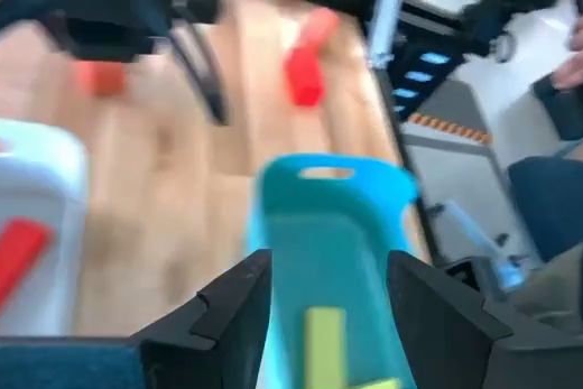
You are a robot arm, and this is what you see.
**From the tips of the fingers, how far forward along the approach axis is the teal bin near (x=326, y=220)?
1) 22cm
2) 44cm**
1

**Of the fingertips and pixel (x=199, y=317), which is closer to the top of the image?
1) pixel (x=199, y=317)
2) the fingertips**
2

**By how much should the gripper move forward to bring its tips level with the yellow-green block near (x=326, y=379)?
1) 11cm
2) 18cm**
1

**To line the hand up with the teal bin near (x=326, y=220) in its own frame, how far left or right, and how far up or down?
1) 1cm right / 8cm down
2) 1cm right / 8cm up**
1

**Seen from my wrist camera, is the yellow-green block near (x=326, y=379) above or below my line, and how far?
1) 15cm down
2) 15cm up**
1

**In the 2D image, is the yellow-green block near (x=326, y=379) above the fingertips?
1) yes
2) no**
2

